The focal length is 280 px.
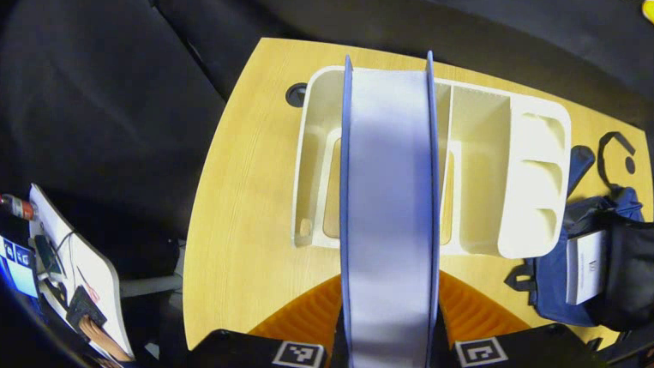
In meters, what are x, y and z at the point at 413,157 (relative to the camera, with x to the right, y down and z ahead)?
(0.035, -0.012, 0.107)

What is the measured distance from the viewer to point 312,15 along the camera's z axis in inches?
16.11

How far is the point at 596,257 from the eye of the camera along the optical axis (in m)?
0.32

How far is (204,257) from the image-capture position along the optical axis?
0.42 meters

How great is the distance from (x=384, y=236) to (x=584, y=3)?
461 millimetres

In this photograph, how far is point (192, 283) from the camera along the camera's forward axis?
1.374 ft

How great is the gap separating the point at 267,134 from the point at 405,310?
416 millimetres

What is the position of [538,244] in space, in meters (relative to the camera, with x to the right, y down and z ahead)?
(0.261, 0.099, 0.262)

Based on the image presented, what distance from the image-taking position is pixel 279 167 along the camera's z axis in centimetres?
44.5

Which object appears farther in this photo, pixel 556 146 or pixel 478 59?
pixel 478 59

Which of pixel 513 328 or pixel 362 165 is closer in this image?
pixel 513 328

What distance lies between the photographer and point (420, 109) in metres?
0.11

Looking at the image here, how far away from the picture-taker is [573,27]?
22.3 cm

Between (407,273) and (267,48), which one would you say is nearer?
(407,273)

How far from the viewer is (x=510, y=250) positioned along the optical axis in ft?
0.87

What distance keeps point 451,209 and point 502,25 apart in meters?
0.37

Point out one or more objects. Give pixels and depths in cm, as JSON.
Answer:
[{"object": "wood-grain table", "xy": [246, 224], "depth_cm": 43.2}, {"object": "white moulded plastic bookshelf", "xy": [479, 173], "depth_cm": 34.4}]

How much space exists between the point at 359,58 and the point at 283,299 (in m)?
0.51
